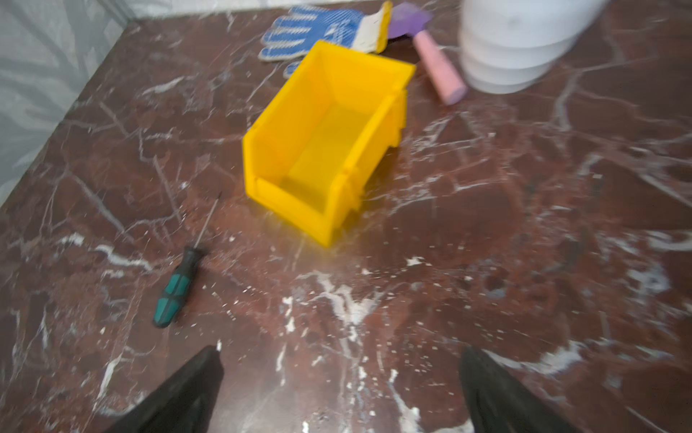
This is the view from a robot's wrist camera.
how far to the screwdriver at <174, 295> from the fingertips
25.7 centimeters
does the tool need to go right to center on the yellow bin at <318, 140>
No
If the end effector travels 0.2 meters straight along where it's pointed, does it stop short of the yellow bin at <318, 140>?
Yes
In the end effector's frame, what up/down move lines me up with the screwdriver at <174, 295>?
10.5 centimeters down
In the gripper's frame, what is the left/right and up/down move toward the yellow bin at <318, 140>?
3.1 centimeters left / 2.9 centimeters up
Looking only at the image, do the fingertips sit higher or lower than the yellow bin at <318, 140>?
Lower
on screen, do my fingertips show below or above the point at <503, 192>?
Below
